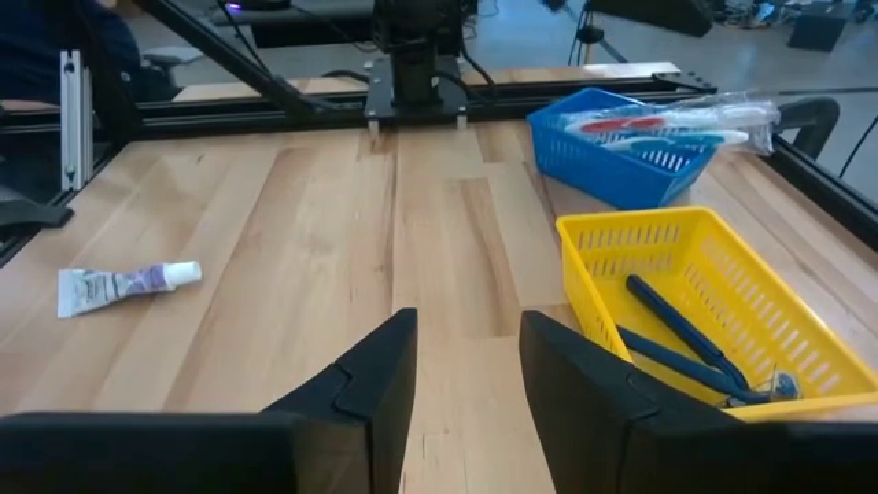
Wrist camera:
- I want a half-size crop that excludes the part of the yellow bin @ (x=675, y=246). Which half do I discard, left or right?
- Right
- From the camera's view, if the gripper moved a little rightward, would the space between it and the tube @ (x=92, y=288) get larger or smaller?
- Larger
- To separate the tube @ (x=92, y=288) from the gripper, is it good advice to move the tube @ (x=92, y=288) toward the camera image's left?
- Yes
